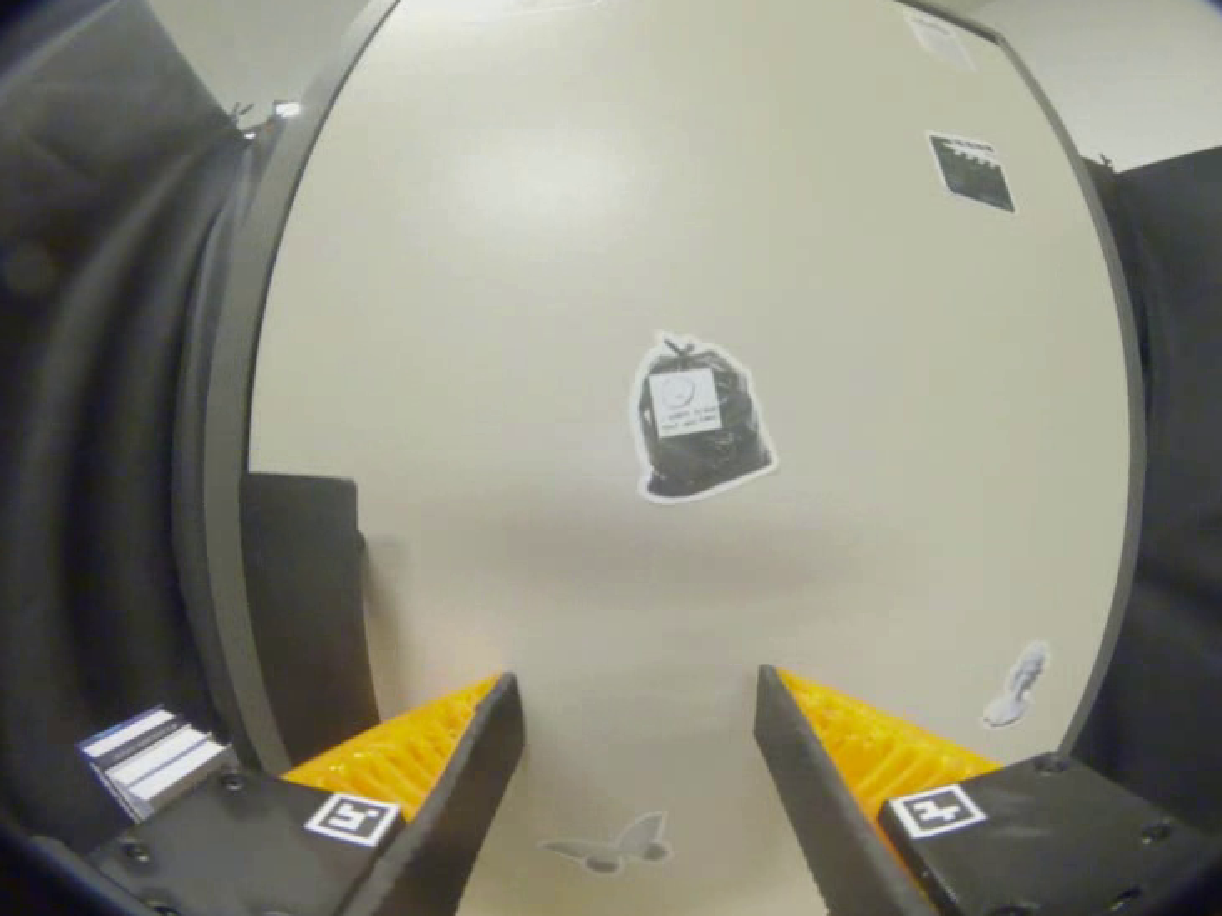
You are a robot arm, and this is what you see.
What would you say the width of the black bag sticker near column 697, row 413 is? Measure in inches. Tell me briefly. The real width of the black bag sticker near column 697, row 413 is roughly 1.5 in.
